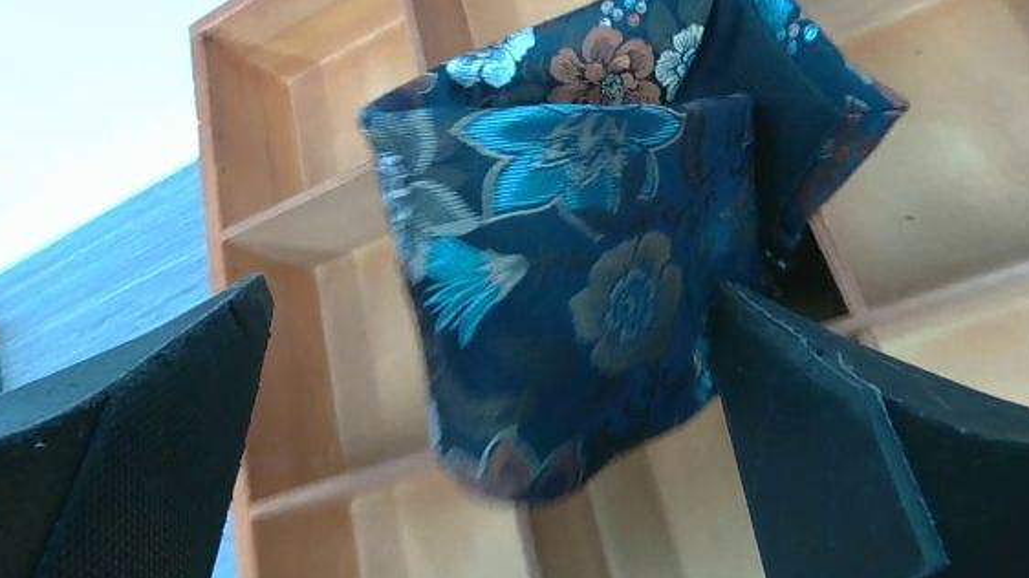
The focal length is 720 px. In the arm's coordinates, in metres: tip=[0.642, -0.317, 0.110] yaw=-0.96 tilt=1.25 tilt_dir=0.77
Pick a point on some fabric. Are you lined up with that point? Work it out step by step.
Fabric: pixel (619, 158)
Where the gripper would land if it went straight down: (498, 294)
Gap right in the image: about 0.034 m
Gap up in the image: about 0.014 m
Image right, in the arm's axes = (cos(yaw), sin(yaw)) = (cos(-0.96), sin(-0.96)) = (0.574, -0.819)
Image up, in the arm's axes = (-sin(yaw), cos(yaw)) = (0.819, 0.574)
Move = gap right * image right + gap up * image up = 0.034 * (0.574, -0.819) + 0.014 * (0.819, 0.574) = (0.031, -0.020) m
New position = tip + move = (0.642, -0.317) + (0.031, -0.020) = (0.673, -0.337) m
Distance to move = sqrt(0.031^2 + (-0.020)^2) = 0.037 m
Lined up (within 0.02 m)? 0.037 >= 0.02, so no
